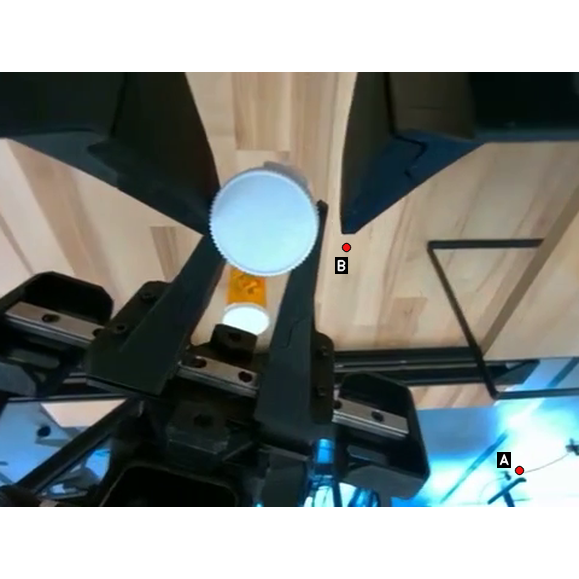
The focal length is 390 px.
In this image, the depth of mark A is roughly 3.27 m.
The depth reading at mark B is 0.41 m.
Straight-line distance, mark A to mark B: 3.83 m.
